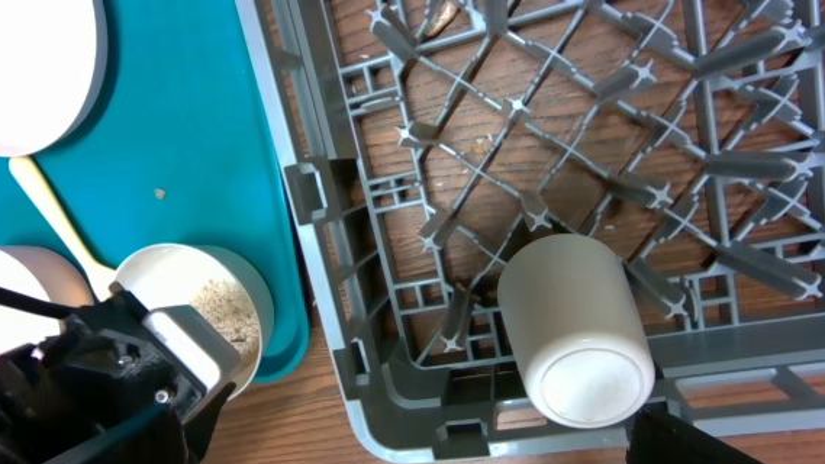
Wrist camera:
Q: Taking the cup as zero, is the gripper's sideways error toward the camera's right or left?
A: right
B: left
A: B: left
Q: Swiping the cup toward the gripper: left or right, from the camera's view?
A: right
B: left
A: B: left
